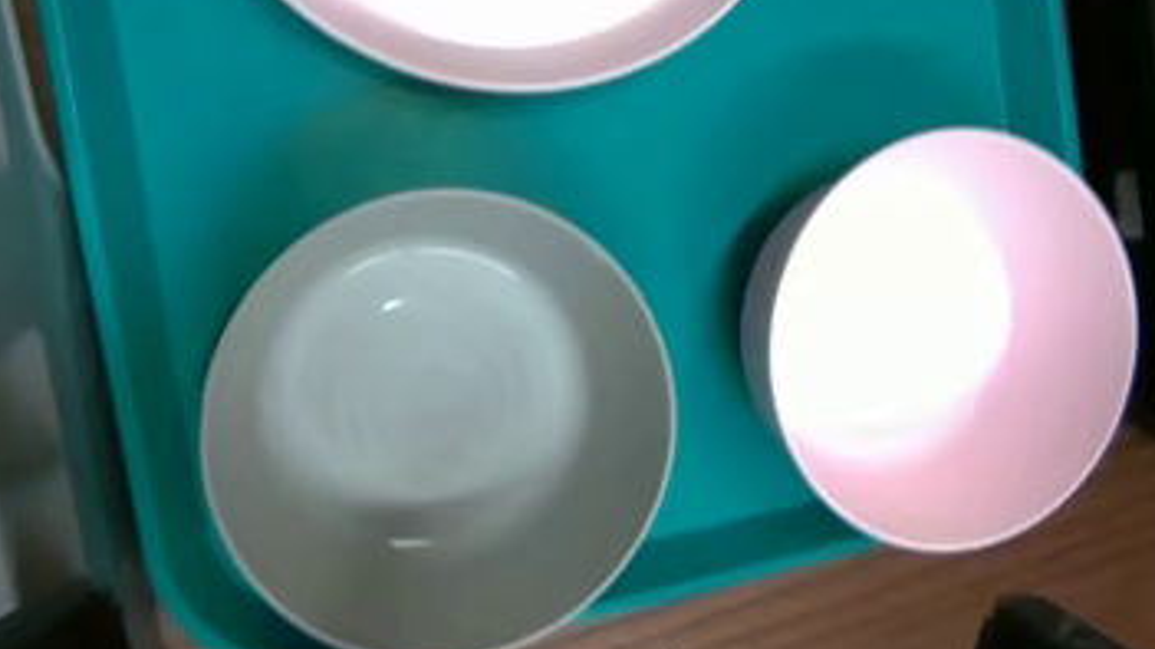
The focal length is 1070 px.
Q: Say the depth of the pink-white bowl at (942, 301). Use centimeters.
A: I'd say 34.8 cm.
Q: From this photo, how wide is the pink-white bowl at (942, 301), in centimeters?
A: Maybe 11.5 cm.
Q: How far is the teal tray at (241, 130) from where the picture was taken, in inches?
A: Somewhere near 11.7 in.
